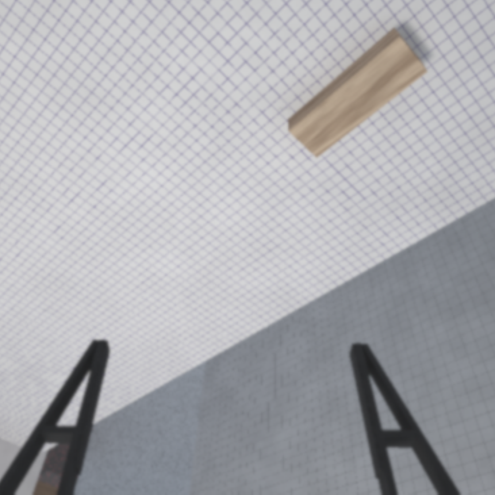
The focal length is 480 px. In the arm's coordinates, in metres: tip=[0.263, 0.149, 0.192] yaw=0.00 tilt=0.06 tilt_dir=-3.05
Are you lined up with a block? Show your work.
Block: at (356, 93)
Going straight down, the gripper lands at: (256, 14)
Gap right in the picture ≈ 0.074 m
Gap up in the picture ≈ -0.046 m
Picture right, in the arm's axes = (cos(yaw), sin(yaw)) = (cos(0.00), sin(0.00)) = (1.000, 0.000)
Picture up, in the arm's axes = (-sin(yaw), cos(yaw)) = (0.000, 1.000)
Move = gap right × picture right + gap up × picture up = 0.074 × (1.000, 0.000) + (-0.046) × (0.000, 1.000) = (0.074, -0.046) m
Target = tip + move = (0.263, 0.149) + (0.074, -0.046) = (0.337, 0.103) m
Distance to move = √(0.074² + (-0.046)²) = 0.087 m
Lined up (within 0.02 m)? 0.087 ≥ 0.02, so no
